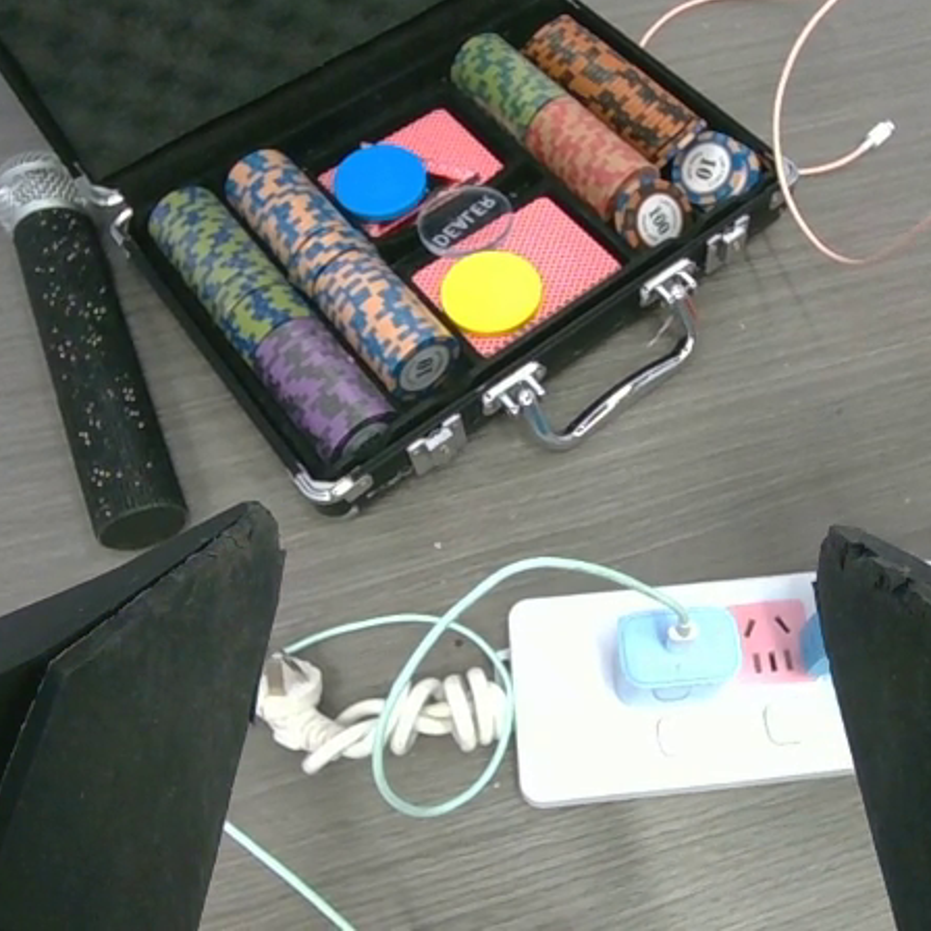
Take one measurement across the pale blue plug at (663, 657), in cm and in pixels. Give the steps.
Real span ≈ 4.3 cm
Opposite edges: (618, 659), (741, 654)
Span in pixels = √((741 − 618)² + (659 − 654)²) = 123 px
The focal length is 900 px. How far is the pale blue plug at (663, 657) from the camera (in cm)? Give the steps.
Distance from the camera = focal length × real span / span in pixels = 900 × 4.3 / 123 = 31.5 cm
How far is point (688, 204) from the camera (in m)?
0.466
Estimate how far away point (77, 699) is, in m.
0.086
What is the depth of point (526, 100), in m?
0.482
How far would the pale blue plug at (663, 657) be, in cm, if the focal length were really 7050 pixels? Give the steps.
Distance from the camera = focal length × real span / span in pixels = 7050 × 4.3 / 123 = 246.5 cm
